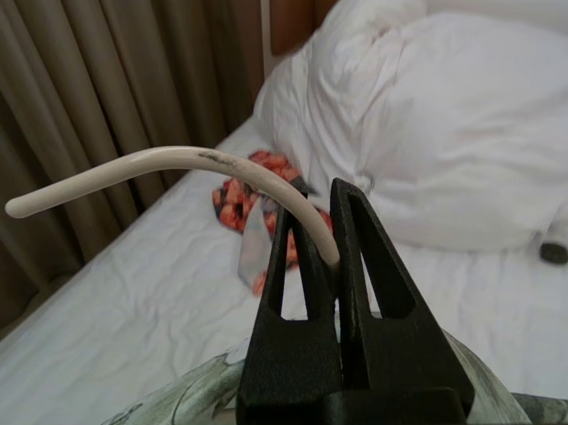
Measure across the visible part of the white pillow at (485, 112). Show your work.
True size ≈ 57.0 cm
Endpoints: (456, 248), (506, 21)
Apparent size = √((506 − 456)² + (248 − 21)²) = 232 px
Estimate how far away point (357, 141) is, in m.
1.009
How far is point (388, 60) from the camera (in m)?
1.010
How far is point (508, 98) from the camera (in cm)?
89.7
